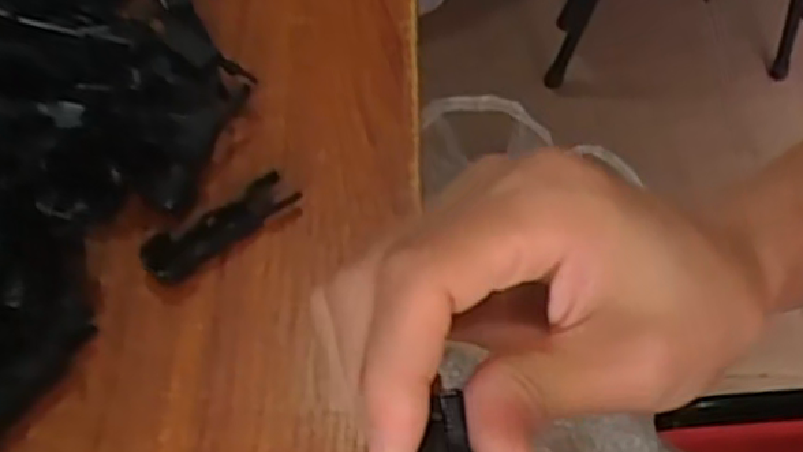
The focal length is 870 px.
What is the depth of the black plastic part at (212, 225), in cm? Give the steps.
Edges: (150, 274), (301, 192)
Actual span ≈ 5.6 cm
Span in pixels = sqrt((301 - 150)^2 + (274 - 192)^2) = 172 px
Depth = focal length * actual span / span in pixels = 870 * 5.6 / 172 = 28.3 cm
